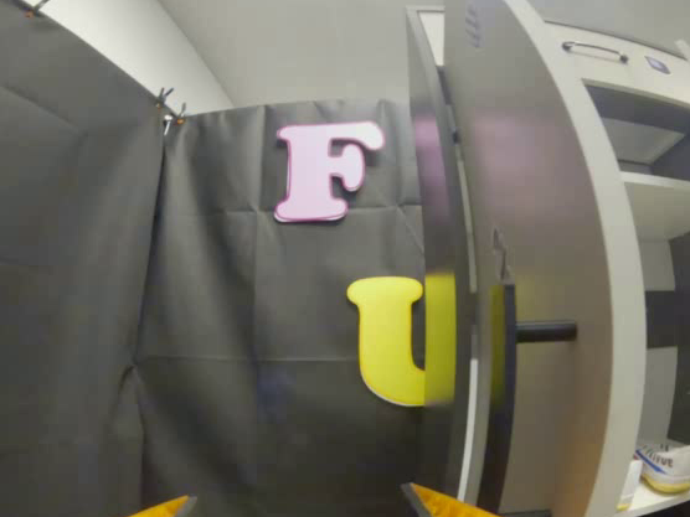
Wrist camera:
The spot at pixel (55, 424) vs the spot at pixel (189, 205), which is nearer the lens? The spot at pixel (55, 424).
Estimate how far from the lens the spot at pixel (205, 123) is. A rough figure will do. Approximately 1.18 metres.
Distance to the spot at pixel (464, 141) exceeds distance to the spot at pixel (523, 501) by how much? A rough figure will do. Approximately 0.24 metres.
